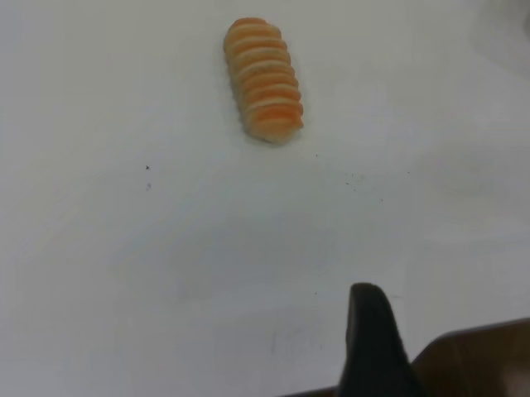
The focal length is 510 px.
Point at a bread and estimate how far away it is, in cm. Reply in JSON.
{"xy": [258, 59], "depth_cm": 46.5}
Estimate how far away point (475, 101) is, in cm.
50.9
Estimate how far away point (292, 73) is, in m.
0.479
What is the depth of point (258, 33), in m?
0.479
